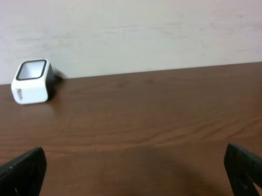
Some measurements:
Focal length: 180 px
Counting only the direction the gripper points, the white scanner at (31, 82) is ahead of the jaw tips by 34.9 cm.
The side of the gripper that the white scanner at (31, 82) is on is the left.
